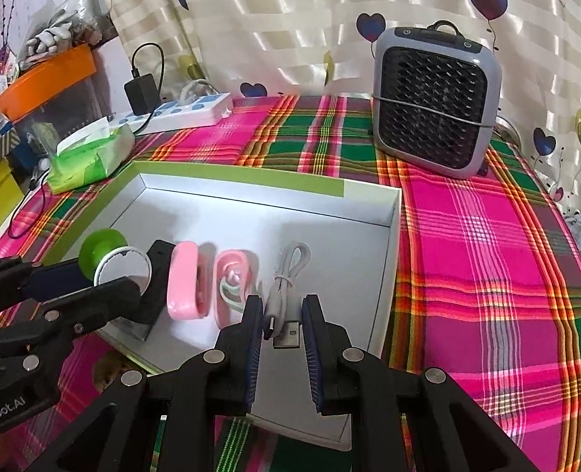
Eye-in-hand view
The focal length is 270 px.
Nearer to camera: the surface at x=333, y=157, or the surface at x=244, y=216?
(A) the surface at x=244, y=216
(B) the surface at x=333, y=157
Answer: A
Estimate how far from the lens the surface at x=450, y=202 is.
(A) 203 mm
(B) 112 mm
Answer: A
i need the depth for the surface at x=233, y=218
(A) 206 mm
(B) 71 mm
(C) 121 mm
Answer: A
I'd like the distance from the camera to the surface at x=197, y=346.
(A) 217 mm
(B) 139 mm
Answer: B
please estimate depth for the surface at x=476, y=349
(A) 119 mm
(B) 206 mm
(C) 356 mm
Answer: A
